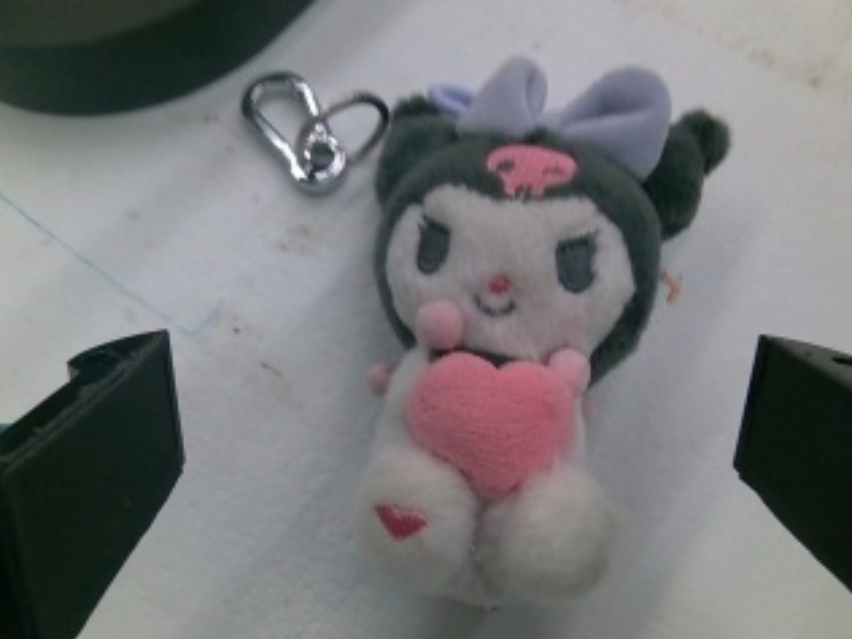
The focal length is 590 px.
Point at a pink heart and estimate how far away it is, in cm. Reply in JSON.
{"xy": [489, 413], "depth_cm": 10.0}
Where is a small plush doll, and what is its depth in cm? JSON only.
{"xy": [535, 195], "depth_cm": 11.8}
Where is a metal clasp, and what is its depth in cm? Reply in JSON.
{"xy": [316, 157], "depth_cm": 18.0}
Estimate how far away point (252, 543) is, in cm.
14.6
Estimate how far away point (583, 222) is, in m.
0.114
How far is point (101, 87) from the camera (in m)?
0.182
